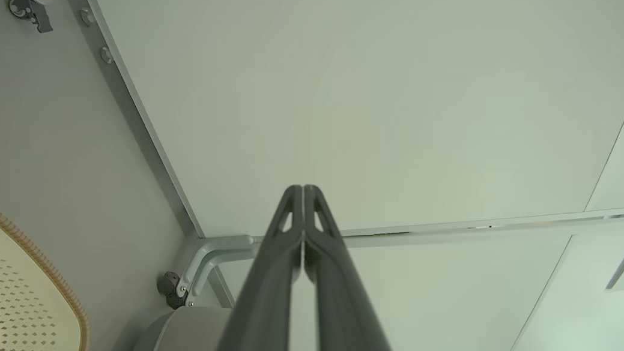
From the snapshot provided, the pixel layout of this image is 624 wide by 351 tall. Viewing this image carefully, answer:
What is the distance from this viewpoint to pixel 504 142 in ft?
2.370

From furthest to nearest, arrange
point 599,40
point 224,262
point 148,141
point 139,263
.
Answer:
1. point 224,262
2. point 148,141
3. point 139,263
4. point 599,40

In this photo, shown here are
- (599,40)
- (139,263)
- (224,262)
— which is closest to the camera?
(599,40)

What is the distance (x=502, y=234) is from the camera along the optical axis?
2.923ft

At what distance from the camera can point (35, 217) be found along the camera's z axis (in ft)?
1.562

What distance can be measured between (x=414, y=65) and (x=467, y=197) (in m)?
0.409

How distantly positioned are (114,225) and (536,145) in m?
1.017

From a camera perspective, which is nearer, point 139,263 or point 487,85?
point 487,85

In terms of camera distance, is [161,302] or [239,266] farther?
[239,266]

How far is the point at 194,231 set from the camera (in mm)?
1018

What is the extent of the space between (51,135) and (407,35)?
2.362ft

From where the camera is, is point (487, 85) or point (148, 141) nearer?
point (487, 85)

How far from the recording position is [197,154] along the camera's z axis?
2.515 ft

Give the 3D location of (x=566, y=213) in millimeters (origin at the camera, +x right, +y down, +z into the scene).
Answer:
(712, 108, 843)

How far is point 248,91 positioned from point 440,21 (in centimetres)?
41.5

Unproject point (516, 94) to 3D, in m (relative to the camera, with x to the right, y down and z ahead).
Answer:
(0.441, -0.175, 0.652)

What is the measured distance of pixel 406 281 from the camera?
1.039 m

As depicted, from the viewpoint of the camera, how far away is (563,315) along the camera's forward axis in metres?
1.126

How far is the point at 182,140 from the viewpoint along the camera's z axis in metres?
0.742

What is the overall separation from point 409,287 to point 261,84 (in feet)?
2.794

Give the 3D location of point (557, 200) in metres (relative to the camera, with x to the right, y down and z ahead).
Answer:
(0.666, 0.068, 0.817)

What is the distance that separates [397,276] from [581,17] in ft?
2.700

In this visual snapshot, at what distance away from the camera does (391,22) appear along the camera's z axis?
1.917 ft
